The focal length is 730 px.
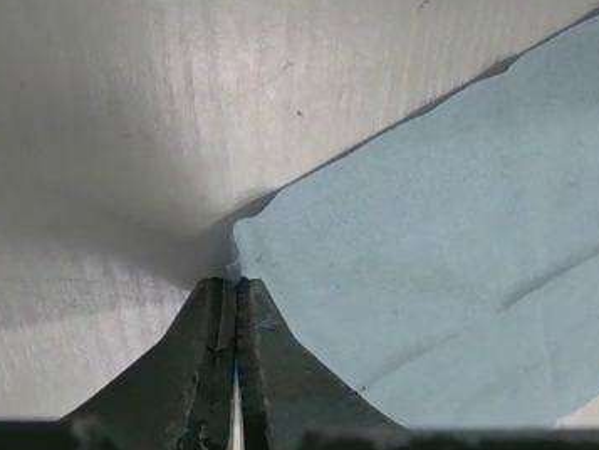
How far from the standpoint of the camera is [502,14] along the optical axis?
14.7cm

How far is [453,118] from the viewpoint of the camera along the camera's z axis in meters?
0.156

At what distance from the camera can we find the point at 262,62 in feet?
0.432

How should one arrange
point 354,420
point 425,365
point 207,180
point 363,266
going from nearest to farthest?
point 354,420 → point 207,180 → point 363,266 → point 425,365

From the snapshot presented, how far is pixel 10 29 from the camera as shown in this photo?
0.111 metres

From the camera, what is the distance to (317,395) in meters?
0.087

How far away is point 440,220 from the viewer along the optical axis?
17.1 cm

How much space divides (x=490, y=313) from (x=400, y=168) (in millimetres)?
60

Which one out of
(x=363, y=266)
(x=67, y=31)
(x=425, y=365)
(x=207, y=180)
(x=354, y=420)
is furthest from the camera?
(x=425, y=365)

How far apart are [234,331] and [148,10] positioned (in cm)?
5.4

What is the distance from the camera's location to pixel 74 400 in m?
0.157

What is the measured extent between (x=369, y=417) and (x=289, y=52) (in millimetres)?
75

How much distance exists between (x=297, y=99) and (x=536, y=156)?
65mm

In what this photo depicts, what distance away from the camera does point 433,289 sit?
0.183 m

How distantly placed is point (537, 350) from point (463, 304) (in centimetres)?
4.0

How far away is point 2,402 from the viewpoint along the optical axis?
0.489 ft

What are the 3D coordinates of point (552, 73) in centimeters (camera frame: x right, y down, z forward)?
(5.5, -3.3, 16.0)

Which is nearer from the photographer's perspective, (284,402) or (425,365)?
(284,402)

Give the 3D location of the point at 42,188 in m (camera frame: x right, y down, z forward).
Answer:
(-0.045, -0.006, 0.128)

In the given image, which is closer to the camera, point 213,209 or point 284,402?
point 284,402

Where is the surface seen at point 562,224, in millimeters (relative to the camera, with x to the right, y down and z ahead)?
(68, 0, 189)

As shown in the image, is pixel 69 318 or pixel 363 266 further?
pixel 363 266
